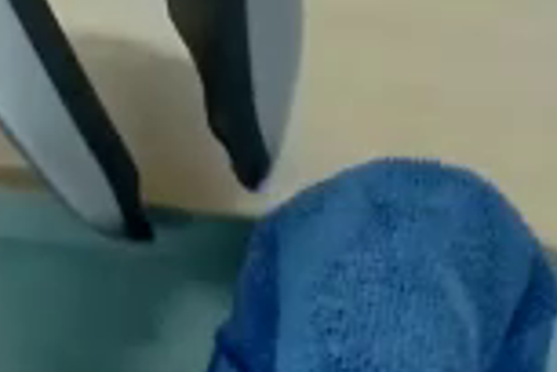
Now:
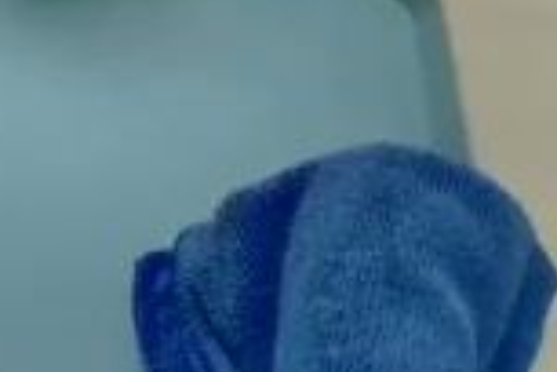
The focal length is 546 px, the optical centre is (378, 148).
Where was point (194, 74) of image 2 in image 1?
out of view
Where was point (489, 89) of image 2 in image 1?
out of view
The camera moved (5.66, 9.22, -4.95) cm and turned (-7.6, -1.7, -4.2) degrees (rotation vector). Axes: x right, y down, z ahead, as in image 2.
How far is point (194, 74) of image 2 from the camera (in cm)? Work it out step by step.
Same point in image 1: out of view, so can't triangulate
Depth by eye ≈ 18.2 cm
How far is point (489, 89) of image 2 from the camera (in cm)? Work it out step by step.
Same point in image 1: out of view, so can't triangulate
Depth by eye ≈ 21.9 cm
